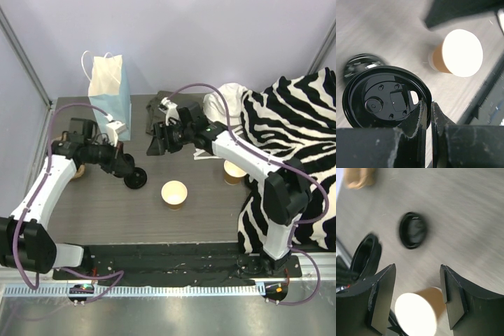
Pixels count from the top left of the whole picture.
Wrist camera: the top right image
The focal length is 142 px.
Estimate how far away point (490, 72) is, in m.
0.431
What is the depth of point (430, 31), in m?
0.335
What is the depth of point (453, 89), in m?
0.372
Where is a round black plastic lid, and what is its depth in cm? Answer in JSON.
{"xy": [384, 101], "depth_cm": 15.1}
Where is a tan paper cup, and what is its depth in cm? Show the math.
Location: (460, 54)
Edge pixels: (451, 73), (463, 29)
Size in pixels = √((463 - 451)² + (73 - 29)²) = 46 px
True size ≈ 8.7 cm
Distance = focal length · true size / size in pixels = 142 · 8.7 / 46 = 26.9 cm
